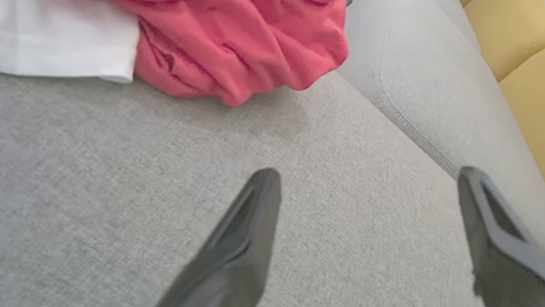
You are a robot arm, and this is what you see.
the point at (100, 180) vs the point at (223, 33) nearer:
the point at (100, 180)
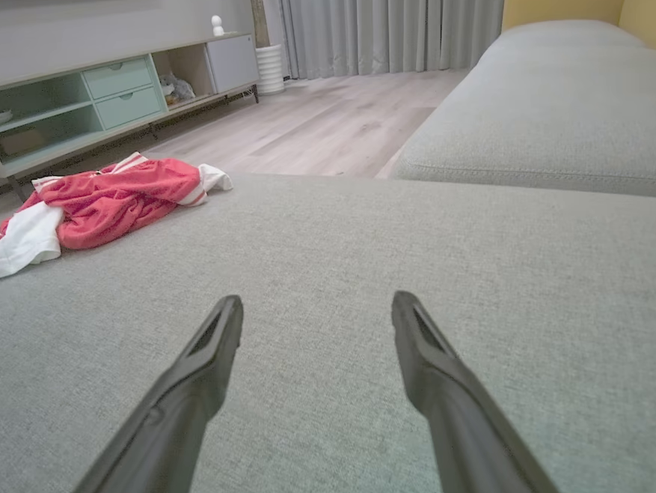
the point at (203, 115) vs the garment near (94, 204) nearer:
the garment near (94, 204)
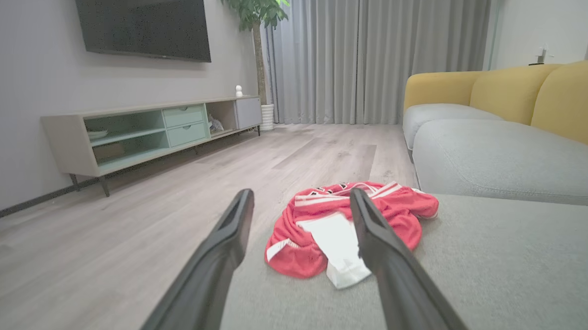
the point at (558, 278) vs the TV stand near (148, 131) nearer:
the point at (558, 278)
